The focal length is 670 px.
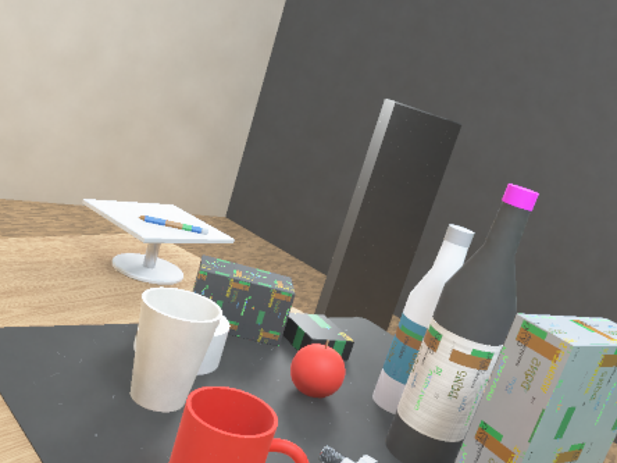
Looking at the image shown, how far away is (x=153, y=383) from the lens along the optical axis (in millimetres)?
622

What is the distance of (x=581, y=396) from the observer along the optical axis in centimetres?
56.5

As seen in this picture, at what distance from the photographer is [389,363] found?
786 millimetres

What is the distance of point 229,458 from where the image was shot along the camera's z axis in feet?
1.513

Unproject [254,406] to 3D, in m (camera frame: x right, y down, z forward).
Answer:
(-0.042, 0.139, 0.519)

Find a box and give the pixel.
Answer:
[248,298]

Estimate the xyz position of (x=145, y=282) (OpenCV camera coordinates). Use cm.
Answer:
(-23.5, 7.4, 95.5)

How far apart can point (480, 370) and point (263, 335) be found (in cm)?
31.5

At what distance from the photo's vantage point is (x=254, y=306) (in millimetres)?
855

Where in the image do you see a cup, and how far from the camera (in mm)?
(171,346), 609 mm

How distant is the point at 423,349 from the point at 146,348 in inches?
10.85

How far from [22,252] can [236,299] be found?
0.320 metres

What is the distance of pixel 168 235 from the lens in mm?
920

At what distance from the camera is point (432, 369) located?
0.659 m

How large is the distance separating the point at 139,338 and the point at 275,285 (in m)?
0.269

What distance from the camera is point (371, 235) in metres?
2.076
